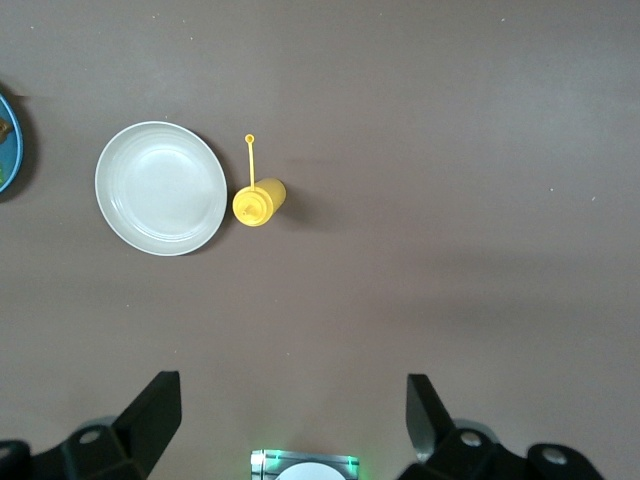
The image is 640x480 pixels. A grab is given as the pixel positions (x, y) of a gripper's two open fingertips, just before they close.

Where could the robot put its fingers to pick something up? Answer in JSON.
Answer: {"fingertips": [[240, 180], [272, 226]]}

